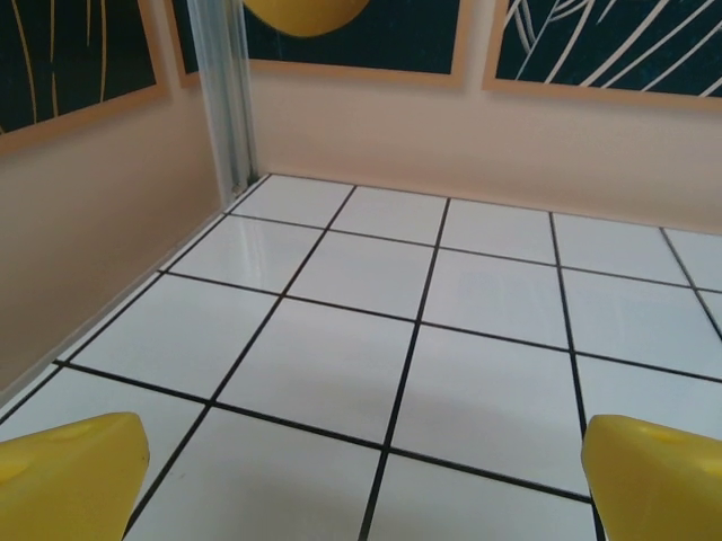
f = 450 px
Q1. Estimate how far from the lens point (438, 255) is. Round it. Reply in plain English.
A1. Point (438, 255) sits about 37 cm away.

Q2. Estimate how far from the lens point (123, 373) is. Round it. Reply in plain English.
A2. Point (123, 373) sits about 26 cm away.

Q3. Estimate how far from the lens point (144, 98) is. Round it. Reply in plain English.
A3. Point (144, 98) sits about 38 cm away.

Q4. Estimate how far from the lens point (184, 268) is. Round it. Reply in plain English.
A4. Point (184, 268) sits about 35 cm away.

Q5. Estimate how far from the lens point (663, 59) is. Round it. Reply in plain English.
A5. Point (663, 59) sits about 37 cm away.

Q6. Estimate how far from the lens point (658, 176) is. Round it. Reply in plain English.
A6. Point (658, 176) sits about 42 cm away.

Q7. i need the depth for point (141, 157)
Round it. Reply in plain English.
A7. I'd estimate 38 cm.

